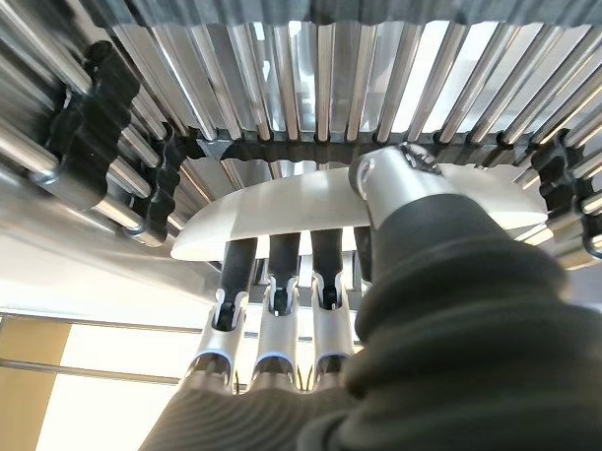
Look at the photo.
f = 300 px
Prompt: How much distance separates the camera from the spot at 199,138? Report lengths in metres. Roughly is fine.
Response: About 0.17 metres

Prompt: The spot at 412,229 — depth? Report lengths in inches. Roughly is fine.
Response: About 3 inches

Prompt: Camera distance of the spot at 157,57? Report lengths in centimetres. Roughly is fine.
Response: About 13 centimetres

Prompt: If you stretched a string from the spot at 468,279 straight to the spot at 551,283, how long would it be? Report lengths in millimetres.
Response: About 17 millimetres

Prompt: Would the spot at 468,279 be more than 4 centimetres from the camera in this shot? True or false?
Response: True

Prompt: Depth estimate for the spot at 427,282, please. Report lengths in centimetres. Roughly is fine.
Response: About 6 centimetres

